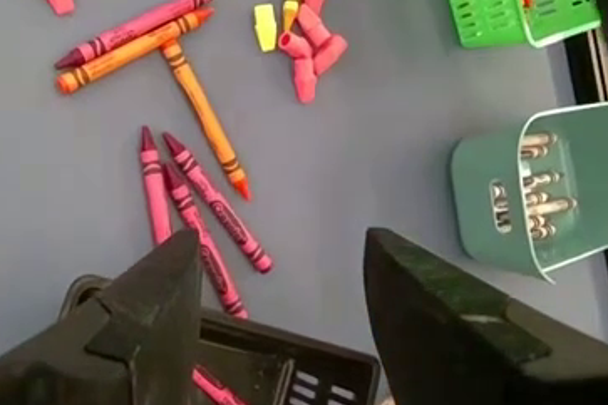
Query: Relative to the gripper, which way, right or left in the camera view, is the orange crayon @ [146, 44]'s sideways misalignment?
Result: left
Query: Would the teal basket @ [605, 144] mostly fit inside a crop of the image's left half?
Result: no
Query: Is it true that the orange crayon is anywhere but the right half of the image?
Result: yes
